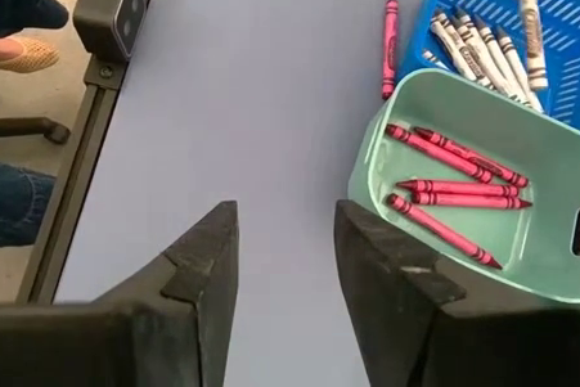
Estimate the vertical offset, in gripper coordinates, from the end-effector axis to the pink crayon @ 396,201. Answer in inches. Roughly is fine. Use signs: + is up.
-3
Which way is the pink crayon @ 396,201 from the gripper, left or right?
right
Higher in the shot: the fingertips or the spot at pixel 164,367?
the fingertips
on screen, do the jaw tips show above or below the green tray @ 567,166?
below
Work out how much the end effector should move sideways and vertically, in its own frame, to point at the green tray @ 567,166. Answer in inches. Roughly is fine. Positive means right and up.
8, -2
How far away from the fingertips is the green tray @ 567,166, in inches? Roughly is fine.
10
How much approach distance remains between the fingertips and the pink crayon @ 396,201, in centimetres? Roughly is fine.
16
